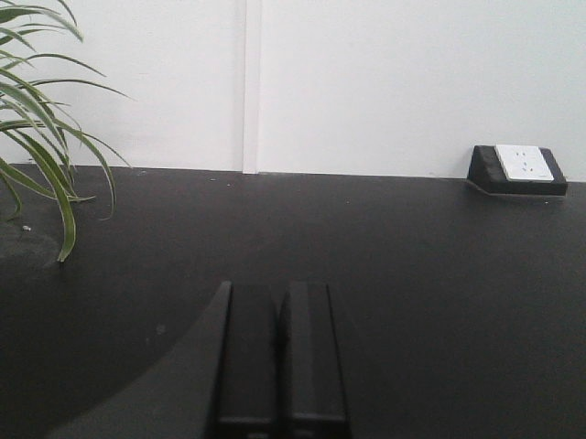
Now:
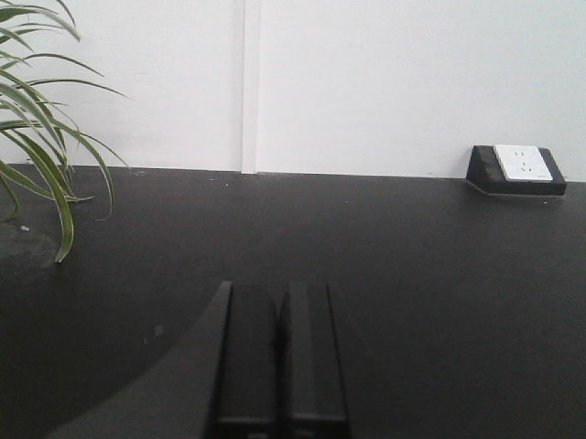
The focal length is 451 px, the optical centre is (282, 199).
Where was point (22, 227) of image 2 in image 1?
[24, 226]
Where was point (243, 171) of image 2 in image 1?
[244, 171]
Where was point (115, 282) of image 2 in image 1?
[117, 281]
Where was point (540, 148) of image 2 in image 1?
[541, 148]
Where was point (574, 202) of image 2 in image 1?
[576, 202]
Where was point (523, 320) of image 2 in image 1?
[523, 320]
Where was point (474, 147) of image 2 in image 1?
[475, 147]
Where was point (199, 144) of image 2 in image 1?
[200, 143]
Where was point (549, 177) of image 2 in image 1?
[551, 177]
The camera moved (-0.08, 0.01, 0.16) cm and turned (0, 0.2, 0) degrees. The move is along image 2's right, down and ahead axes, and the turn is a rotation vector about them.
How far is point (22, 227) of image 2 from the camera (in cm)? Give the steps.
Match in image 1: (24, 226)
Lens distortion: small
Corrected for the turn = (24, 226) rotated by (0, -0.2, 0) degrees = (22, 226)
Shift in y = 226 - 227 = -1 px, too small to triangulate
Estimated depth ≈ 58.3 cm
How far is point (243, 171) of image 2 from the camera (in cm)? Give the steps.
Match in image 1: (244, 171)
Lens distortion: small
Corrected for the turn = (244, 171) rotated by (0, -0.2, 0) degrees = (242, 171)
Shift in x = 242 - 243 = -1 px, too small to triangulate
Estimated depth ≈ 85.0 cm
